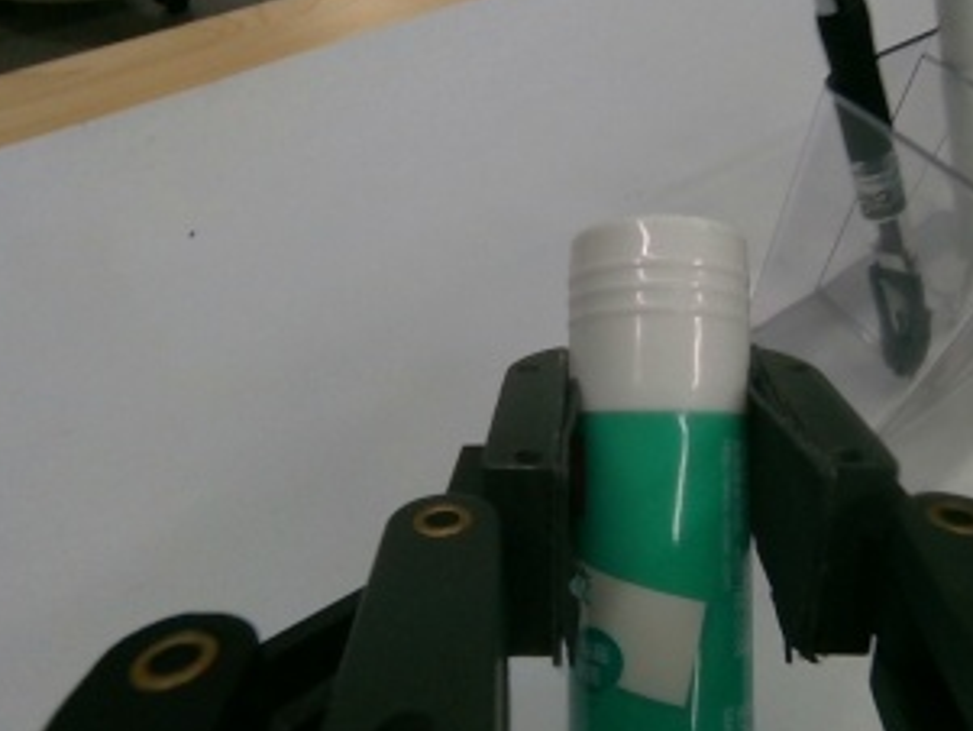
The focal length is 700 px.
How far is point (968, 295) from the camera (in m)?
0.186
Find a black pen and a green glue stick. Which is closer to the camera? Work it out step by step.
Black pen: at (861, 46), depth: about 16.2 cm
Green glue stick: at (661, 703), depth: about 7.2 cm
Comparison: 7.2 < 16.2
Closer to the camera: green glue stick
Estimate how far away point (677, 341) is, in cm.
7.9
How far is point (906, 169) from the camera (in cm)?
17.6
